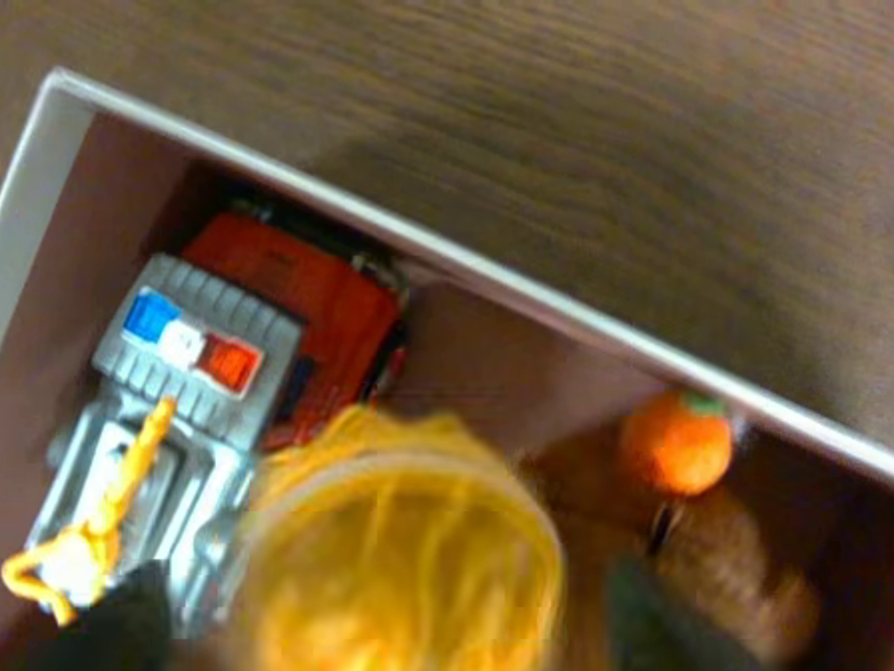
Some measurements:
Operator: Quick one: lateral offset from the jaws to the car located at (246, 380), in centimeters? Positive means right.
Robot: -2.6
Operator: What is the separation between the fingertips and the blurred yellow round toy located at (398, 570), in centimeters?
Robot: 3.1
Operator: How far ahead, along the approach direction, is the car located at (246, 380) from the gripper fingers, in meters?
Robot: 0.048
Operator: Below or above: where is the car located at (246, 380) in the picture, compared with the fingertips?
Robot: above
